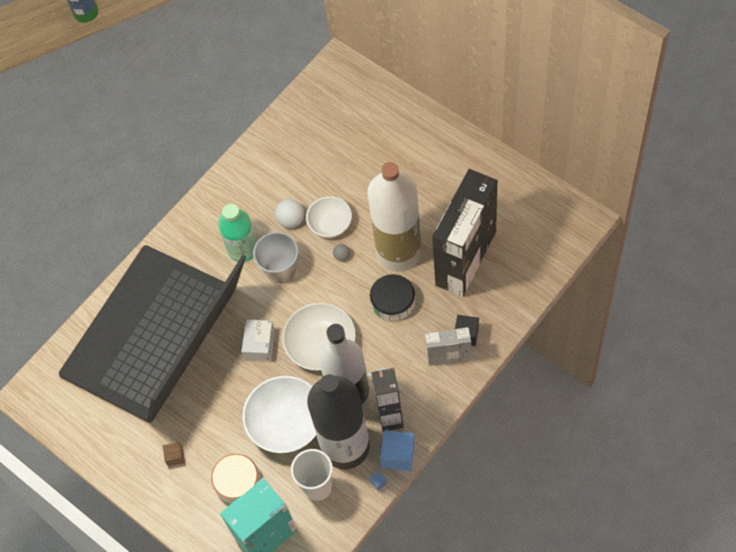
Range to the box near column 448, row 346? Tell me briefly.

Roughly 2.44 metres.

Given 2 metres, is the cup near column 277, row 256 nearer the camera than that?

no

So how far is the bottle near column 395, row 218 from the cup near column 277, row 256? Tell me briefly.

Best guess: 0.32 metres.

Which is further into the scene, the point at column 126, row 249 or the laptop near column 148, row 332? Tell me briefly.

Looks like the point at column 126, row 249.

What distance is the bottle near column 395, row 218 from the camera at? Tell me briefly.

It's roughly 2.41 metres from the lens.

